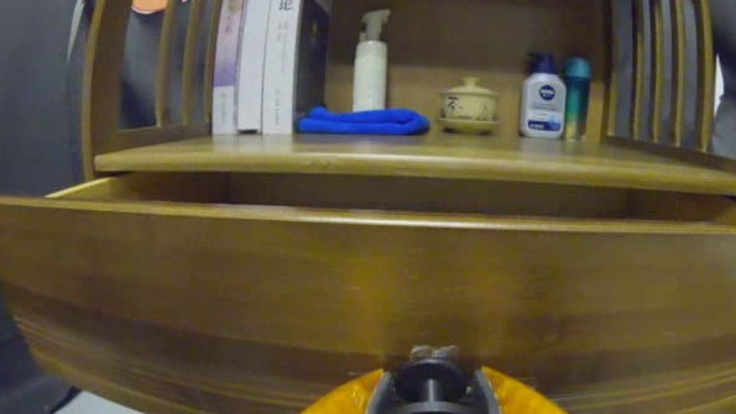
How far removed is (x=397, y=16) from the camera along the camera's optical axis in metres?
0.524

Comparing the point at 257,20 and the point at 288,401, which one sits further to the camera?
the point at 257,20

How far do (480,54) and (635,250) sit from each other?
19.39 inches

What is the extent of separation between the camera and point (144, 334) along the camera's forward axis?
15.7 cm

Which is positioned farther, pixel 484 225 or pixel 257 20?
pixel 257 20

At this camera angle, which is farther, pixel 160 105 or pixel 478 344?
pixel 160 105

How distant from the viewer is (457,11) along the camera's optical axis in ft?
1.672

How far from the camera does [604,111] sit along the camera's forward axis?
50.4 centimetres

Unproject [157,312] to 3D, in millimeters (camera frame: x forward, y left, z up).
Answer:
(152, 95, -51)

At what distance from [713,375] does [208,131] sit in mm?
524

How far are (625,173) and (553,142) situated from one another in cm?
24.1

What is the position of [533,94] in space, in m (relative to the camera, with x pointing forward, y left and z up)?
(0.491, -0.221, 0.180)

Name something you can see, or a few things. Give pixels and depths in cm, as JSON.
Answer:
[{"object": "countertop", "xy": [429, 161], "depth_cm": 23.1}, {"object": "white lotion bottle", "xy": [543, 98], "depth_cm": 49.0}, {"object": "drawer", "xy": [429, 310], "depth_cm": 13.3}, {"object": "white spray bottle", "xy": [372, 62], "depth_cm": 50.6}, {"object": "folded blue cloth", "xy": [361, 121], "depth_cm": 43.3}, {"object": "small lidded ceramic pot", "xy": [468, 104], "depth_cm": 47.1}]

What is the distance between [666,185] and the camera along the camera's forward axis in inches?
8.19

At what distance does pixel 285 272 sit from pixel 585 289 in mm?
107

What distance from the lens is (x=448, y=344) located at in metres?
0.135

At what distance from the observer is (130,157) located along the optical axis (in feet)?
0.868

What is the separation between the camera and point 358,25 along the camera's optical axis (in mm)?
535
